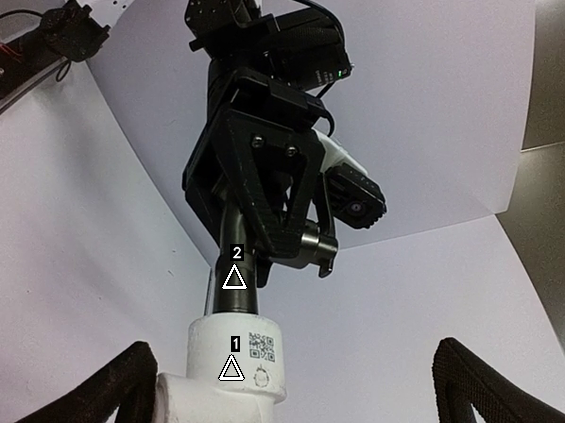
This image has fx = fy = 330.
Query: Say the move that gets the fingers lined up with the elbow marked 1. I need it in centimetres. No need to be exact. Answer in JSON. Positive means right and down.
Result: {"right_cm": -2, "down_cm": 0}
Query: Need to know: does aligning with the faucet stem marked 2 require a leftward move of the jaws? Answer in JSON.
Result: {"estimate": true}
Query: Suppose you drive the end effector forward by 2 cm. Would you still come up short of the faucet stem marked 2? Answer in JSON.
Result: {"estimate": true}
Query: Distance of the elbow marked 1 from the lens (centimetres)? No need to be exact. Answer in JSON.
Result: {"estimate_cm": 9}
